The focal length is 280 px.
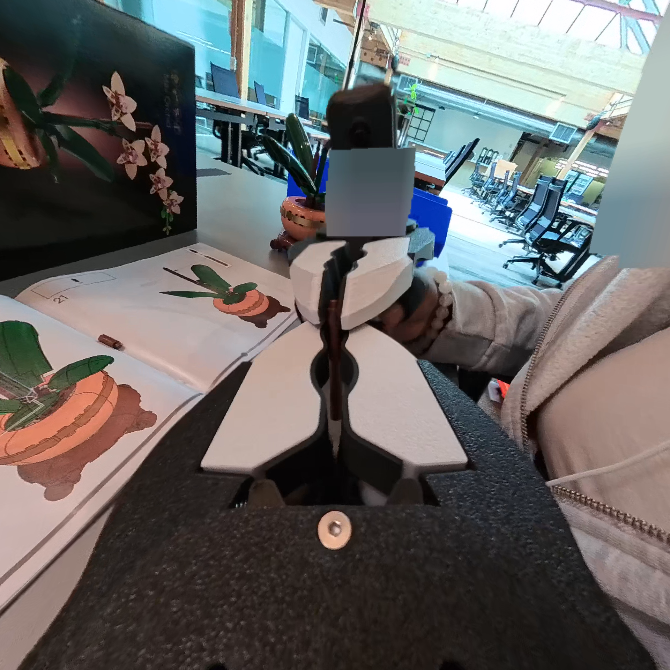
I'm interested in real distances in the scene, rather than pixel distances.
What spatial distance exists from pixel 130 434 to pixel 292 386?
0.408ft

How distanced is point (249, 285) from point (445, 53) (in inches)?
278.36

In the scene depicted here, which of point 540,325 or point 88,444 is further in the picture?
point 540,325

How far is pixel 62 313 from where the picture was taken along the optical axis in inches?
8.30

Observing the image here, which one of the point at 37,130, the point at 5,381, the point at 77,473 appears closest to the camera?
the point at 77,473

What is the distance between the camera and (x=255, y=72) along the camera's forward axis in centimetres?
450.0

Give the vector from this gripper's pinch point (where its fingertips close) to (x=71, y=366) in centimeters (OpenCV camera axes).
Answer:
(-15.9, 2.8, 2.5)

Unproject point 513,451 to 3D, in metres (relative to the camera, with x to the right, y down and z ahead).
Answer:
(0.042, 0.027, 0.066)

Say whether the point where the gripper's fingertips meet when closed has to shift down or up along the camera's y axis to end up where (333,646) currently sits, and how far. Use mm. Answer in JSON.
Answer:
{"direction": "down", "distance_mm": 51}

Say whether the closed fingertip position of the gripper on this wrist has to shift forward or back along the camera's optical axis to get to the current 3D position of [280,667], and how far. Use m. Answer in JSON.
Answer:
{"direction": "back", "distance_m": 0.108}

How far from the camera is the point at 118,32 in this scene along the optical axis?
0.225 metres

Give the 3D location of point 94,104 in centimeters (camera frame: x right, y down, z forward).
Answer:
(-19.6, -18.8, 23.0)

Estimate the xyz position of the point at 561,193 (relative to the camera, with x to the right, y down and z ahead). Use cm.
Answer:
(231.2, -144.2, 287.2)

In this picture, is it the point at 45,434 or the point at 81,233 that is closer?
the point at 45,434

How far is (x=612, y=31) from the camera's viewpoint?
4.066 m

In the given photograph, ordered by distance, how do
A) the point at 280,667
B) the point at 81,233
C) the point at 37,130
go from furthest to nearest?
the point at 81,233
the point at 37,130
the point at 280,667

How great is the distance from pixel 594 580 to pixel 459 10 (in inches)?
270.53

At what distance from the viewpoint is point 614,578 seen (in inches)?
4.94

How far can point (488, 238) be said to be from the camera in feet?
14.403

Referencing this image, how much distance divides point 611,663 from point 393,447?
1.62 inches

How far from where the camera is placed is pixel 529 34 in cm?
428.4

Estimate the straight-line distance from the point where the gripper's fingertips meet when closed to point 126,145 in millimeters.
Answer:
287

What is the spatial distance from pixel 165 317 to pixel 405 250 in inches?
8.08

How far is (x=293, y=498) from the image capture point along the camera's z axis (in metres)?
0.152

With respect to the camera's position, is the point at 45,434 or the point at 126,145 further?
the point at 126,145

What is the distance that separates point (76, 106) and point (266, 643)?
1.130 feet

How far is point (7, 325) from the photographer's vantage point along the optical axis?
179mm
